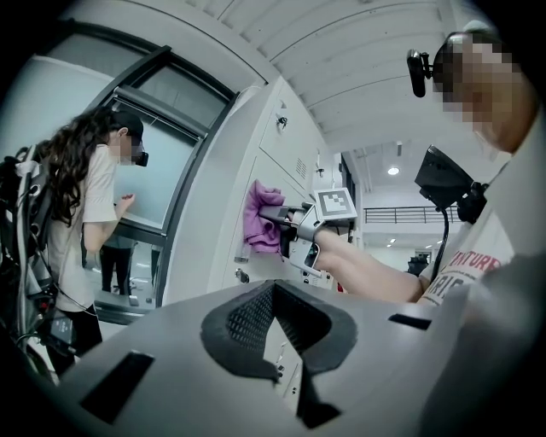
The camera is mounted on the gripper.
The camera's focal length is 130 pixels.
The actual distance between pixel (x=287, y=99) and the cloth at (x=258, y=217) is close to 53.0 cm.
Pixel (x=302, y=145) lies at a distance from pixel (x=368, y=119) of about 170.6 cm.
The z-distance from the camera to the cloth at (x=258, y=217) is 28.0 cm.
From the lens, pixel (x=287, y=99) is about 42.9 cm away.
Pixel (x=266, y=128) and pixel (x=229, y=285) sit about 42.7 cm from each other.
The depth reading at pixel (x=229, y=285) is 25.0 cm.
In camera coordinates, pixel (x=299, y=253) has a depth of 21.2 cm.
